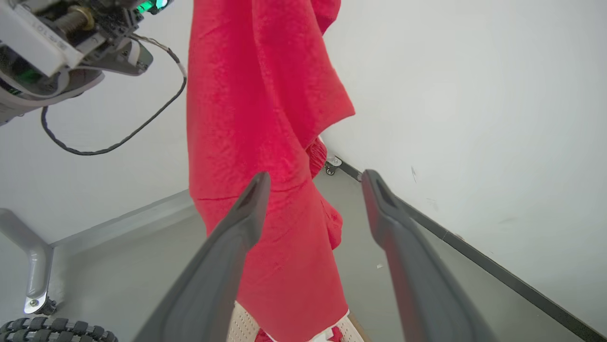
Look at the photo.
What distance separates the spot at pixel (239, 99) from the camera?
approximately 0.133 meters
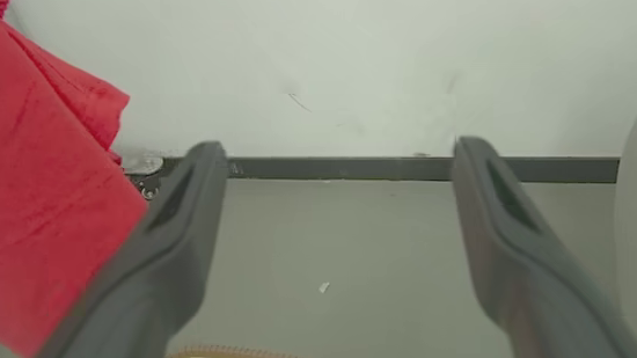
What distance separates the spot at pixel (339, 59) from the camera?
approximately 0.842 meters
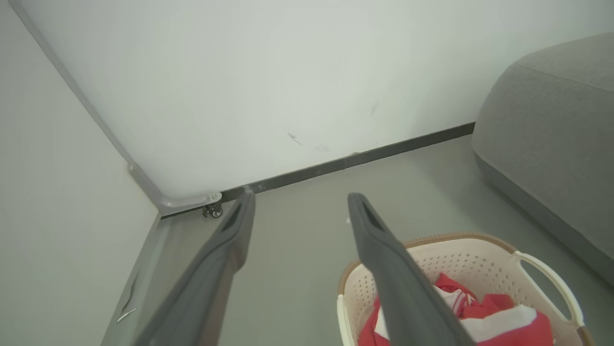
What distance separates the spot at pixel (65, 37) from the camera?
approximately 0.507 meters
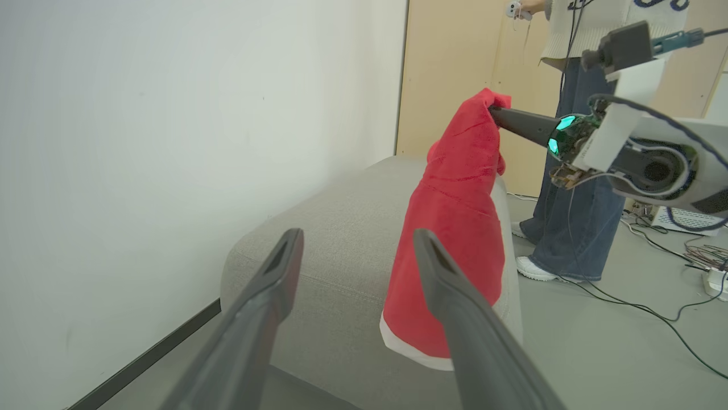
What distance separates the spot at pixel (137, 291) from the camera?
approximately 0.600 meters
